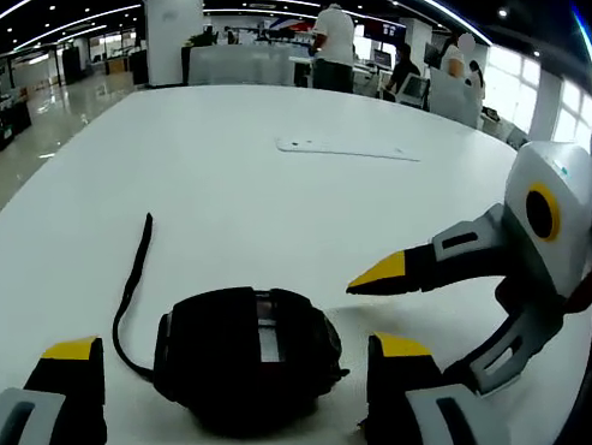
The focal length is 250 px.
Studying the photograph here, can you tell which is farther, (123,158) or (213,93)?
(213,93)

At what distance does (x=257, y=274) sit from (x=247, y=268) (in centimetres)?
1.0

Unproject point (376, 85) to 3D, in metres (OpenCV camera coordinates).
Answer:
(1.272, -1.952, 3.238)

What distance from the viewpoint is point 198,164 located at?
1.086ft

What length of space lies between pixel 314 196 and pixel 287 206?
4.1 centimetres

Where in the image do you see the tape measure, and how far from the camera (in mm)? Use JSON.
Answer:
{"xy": [245, 356], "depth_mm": 78}

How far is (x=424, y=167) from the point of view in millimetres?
451

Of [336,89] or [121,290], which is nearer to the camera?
[121,290]

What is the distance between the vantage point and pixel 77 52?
9.957 feet

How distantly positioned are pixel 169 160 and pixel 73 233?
18.1 centimetres

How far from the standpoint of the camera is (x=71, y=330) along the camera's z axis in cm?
12.5

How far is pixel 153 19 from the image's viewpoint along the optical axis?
3313 millimetres

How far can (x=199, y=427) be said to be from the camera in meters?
0.11

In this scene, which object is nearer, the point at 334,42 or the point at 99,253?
the point at 99,253

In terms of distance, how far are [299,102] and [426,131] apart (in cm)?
41.1

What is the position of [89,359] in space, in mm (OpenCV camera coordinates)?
(-71, 52, 60)

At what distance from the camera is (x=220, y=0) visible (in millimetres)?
4199

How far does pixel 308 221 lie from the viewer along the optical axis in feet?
0.89
